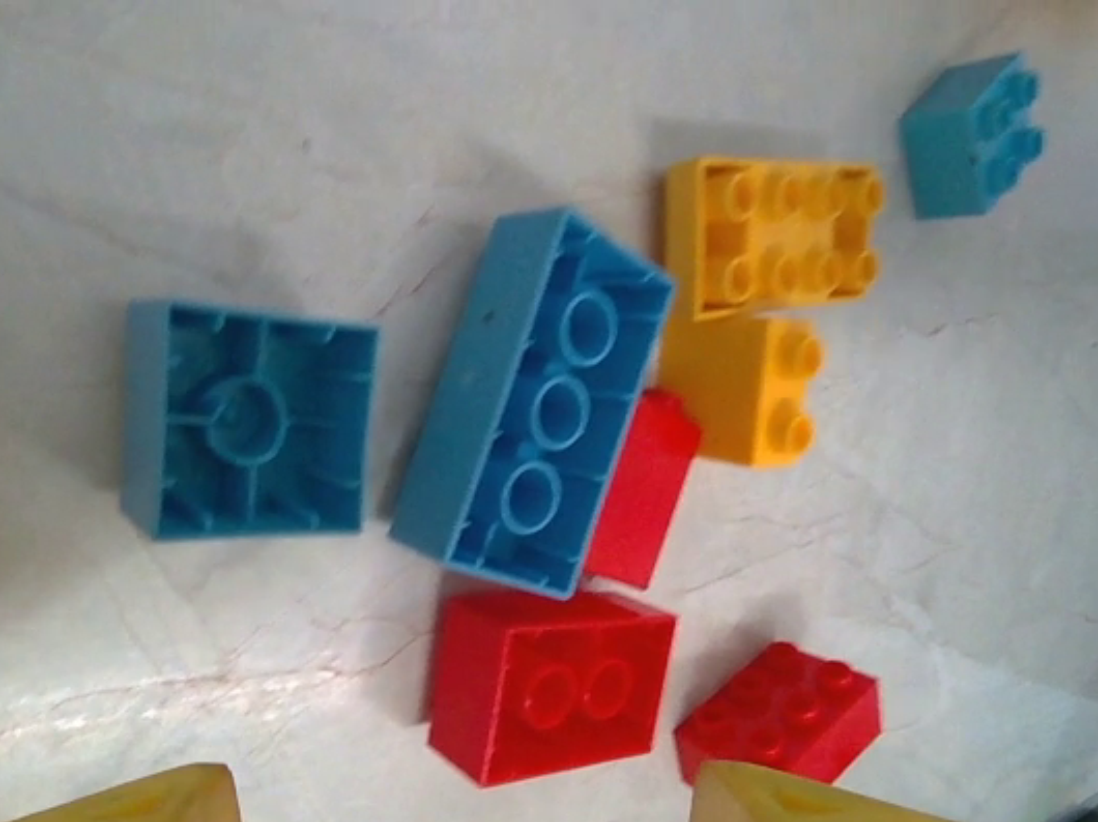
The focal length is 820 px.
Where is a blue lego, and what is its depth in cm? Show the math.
Pixel: (502, 495)
Edges: (476, 574), (592, 226)
Apparent span = √((592 - 476)² + (574 - 226)²) = 367 px
Physical span ≈ 6.3 cm
Depth = focal length · physical span / apparent span = 820 · 6.3 / 367 = 14.1 cm
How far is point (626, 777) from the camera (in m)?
0.213
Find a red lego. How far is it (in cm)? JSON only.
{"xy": [547, 684], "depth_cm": 15.8}
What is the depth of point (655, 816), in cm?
22.4
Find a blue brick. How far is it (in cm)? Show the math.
Pixel: (968, 135)
Edges: (962, 65), (989, 210)
Apparent span = √((989 - 962)² + (210 - 65)²) = 147 px
Physical span ≈ 4.2 cm
Depth = focal length · physical span / apparent span = 820 · 4.2 / 147 = 23.4 cm
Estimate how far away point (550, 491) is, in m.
0.148
